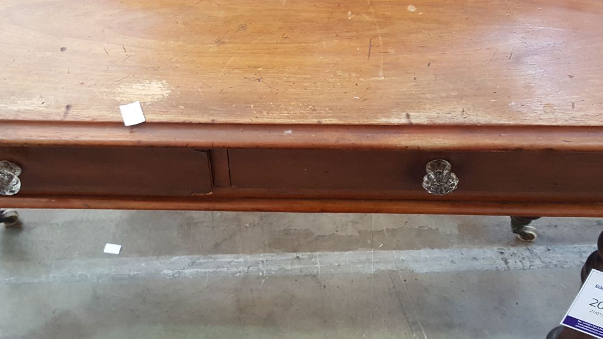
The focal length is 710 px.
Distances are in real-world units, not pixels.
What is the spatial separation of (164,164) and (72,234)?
79cm

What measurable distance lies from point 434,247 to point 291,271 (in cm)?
31

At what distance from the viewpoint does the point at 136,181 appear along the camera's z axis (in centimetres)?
89

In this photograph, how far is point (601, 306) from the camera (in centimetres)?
108

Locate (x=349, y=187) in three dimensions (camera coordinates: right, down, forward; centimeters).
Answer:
(6, 2, 91)

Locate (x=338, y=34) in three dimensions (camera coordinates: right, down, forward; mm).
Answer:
(46, -171, 899)

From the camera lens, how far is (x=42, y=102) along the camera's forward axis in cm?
80

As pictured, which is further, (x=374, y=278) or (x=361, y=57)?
(x=374, y=278)

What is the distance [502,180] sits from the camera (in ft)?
2.93

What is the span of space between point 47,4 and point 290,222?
0.83m

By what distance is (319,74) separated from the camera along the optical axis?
0.85 m

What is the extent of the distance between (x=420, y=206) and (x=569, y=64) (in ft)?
0.81

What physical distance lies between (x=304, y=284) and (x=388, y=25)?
0.73 m

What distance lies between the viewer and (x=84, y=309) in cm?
144

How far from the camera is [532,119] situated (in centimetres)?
81

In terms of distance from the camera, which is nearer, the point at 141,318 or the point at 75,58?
the point at 75,58

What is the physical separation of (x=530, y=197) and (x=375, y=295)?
24.2 inches

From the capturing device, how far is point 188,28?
35.4 inches

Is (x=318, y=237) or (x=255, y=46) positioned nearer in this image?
(x=255, y=46)

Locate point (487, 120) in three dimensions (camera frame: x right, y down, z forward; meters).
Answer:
(0.20, -0.05, 0.81)

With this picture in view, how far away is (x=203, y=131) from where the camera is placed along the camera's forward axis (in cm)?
79
